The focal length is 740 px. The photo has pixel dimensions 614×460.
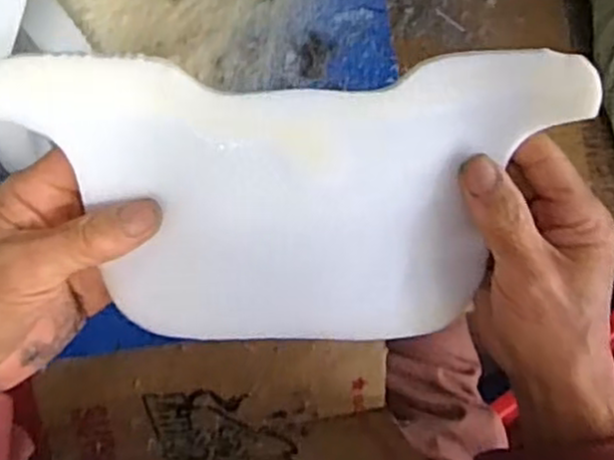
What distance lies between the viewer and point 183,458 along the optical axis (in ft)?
1.678

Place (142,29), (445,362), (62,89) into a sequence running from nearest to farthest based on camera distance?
(62,89)
(142,29)
(445,362)

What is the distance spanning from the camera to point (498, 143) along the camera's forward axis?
34.3 cm

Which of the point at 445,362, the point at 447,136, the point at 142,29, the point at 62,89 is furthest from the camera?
the point at 445,362

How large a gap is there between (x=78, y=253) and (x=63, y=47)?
8.02 inches

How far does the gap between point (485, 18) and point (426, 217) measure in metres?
0.234

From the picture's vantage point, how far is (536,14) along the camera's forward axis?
20.83 inches

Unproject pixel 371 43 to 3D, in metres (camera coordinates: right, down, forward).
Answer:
(0.045, -0.131, 0.507)

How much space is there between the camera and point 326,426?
53.7cm

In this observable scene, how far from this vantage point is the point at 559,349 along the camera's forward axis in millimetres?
348

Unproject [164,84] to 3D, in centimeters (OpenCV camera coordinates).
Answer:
(-6.1, -6.3, 31.2)

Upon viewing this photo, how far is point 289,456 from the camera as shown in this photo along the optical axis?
0.495m

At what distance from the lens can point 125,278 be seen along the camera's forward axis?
350 millimetres

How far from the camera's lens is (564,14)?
0.534m

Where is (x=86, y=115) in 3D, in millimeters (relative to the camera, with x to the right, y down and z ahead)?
(-96, -50, 316)

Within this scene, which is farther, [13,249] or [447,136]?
[447,136]

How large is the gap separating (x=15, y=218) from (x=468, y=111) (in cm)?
21.0

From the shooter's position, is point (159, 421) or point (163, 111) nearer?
point (163, 111)

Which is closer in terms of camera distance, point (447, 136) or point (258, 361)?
point (447, 136)

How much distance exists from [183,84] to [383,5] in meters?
0.242

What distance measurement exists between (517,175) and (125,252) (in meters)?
0.190

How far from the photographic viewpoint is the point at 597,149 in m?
0.532

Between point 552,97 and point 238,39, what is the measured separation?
0.234 meters
